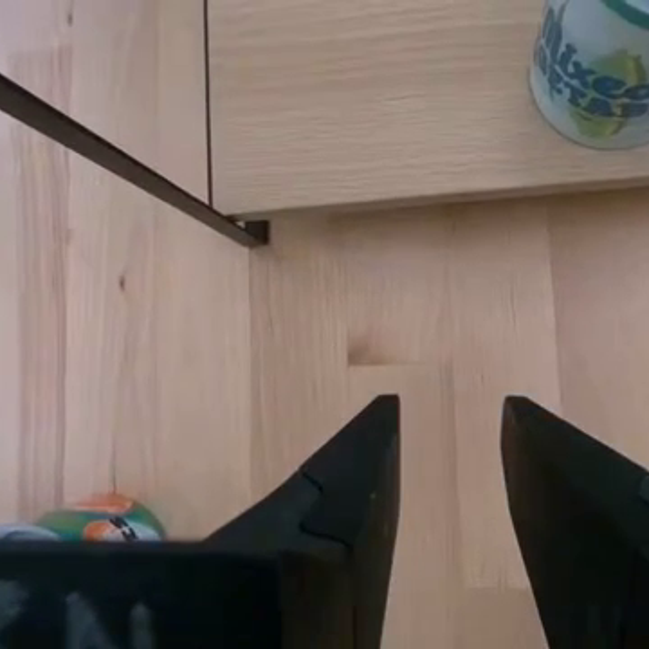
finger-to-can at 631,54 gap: 0.12 m
